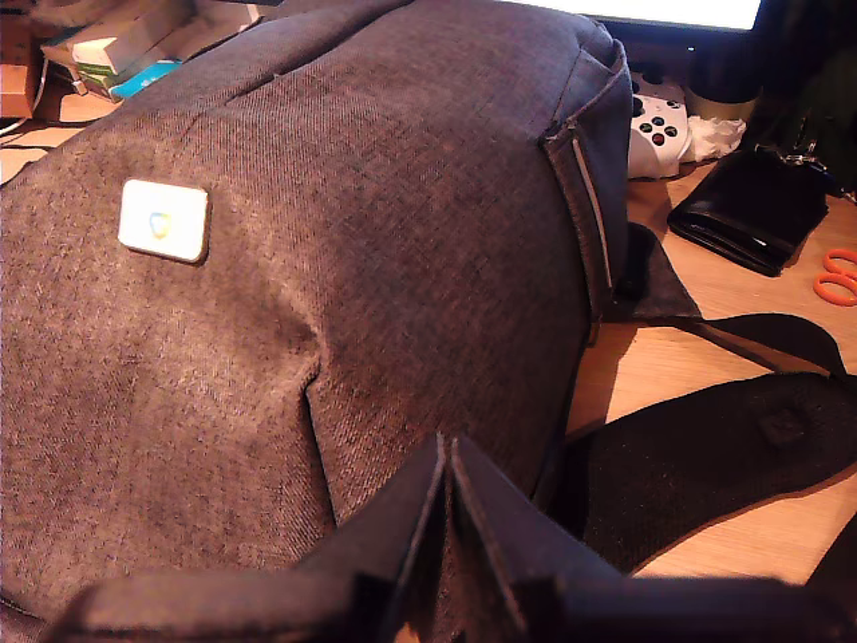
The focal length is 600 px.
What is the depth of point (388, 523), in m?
0.09
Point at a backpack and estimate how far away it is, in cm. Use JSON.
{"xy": [409, 166], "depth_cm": 25.4}
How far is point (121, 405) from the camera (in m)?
0.24
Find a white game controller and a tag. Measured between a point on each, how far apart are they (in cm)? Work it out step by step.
White game controller: pixel (659, 123), depth ≈ 52.9 cm
Tag: pixel (165, 217), depth ≈ 23.1 cm
Gap in the image plane ≈ 32.5 cm
Depth gap = 52.9 - 23.1 = 29.8 cm
Total distance = √(gap in the image plane² + depth gap²) = √(32.5² + 29.8²) = 44.1 cm
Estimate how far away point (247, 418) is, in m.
0.22
